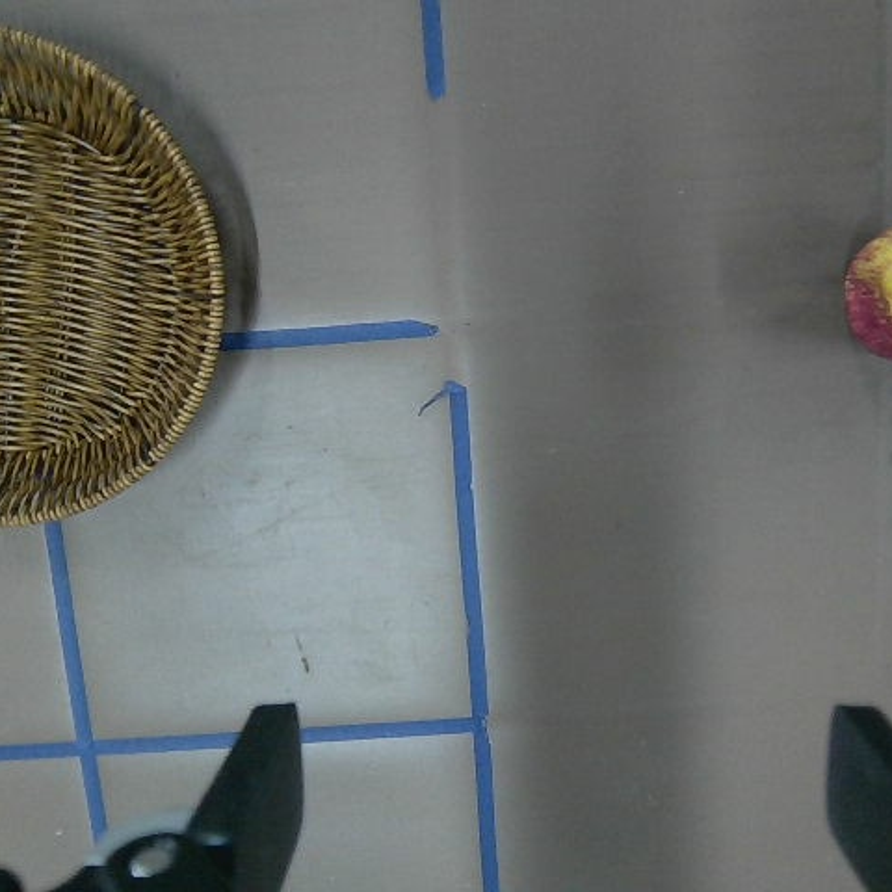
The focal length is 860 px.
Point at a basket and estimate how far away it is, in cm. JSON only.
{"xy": [51, 203], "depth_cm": 45.8}
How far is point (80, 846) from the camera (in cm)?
52.4
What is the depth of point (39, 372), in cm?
47.2
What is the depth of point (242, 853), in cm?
11.6
